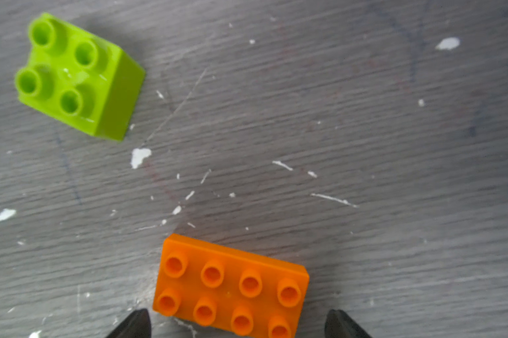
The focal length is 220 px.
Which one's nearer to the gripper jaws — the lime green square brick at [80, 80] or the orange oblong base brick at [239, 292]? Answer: the orange oblong base brick
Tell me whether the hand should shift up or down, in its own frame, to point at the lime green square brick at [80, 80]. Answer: up
